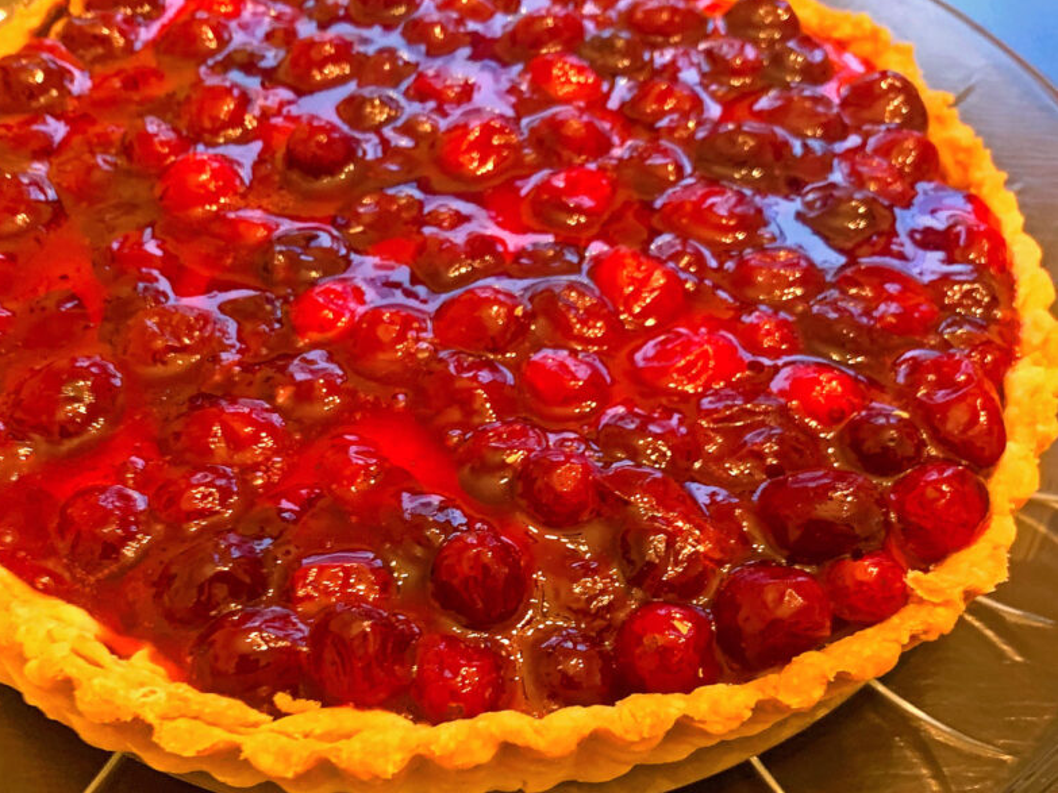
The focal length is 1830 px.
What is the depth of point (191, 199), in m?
0.372
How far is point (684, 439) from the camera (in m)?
0.330
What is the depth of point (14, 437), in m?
0.331
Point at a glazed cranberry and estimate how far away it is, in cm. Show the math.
Pixel: (822, 514)
Endpoints: (757, 508), (884, 519)
Size in the image = √((884 - 757)² + (519 - 508)²) = 127 px
Physical size ≈ 2.2 cm
Depth = focal length × physical size / size in the image = 1830 × 2.2 / 127 = 31.7 cm
